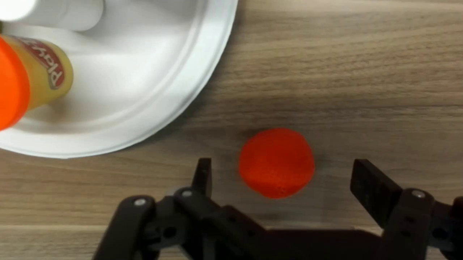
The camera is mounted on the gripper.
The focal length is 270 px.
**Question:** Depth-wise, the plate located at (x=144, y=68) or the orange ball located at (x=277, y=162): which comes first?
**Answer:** orange ball

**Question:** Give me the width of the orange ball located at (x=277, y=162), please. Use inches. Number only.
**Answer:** 1.7

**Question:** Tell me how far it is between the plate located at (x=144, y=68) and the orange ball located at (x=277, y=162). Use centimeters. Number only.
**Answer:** 9.9

